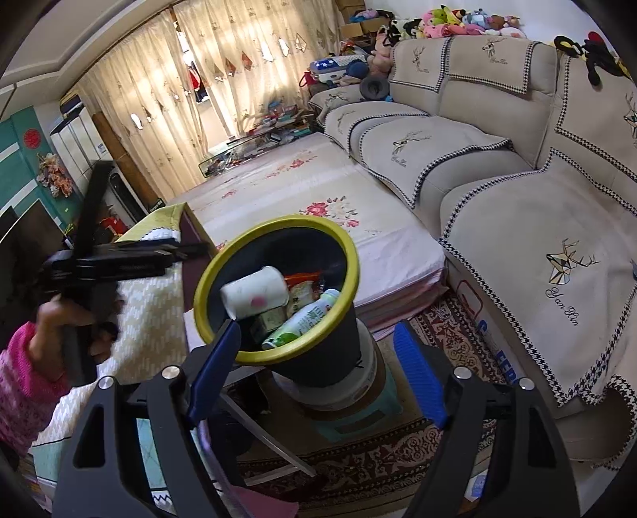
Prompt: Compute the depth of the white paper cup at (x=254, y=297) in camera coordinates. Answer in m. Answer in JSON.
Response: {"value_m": 0.344}

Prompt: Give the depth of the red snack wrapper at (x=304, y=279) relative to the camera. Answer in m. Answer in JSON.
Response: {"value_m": 0.394}

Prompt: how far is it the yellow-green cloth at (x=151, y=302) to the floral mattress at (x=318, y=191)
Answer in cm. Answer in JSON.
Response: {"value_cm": 121.3}

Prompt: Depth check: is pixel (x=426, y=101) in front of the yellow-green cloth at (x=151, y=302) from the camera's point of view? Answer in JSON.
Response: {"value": false}

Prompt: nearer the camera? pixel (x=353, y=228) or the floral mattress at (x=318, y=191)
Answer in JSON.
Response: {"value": "pixel (x=353, y=228)"}

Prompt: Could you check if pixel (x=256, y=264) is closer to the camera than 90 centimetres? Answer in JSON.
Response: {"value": true}

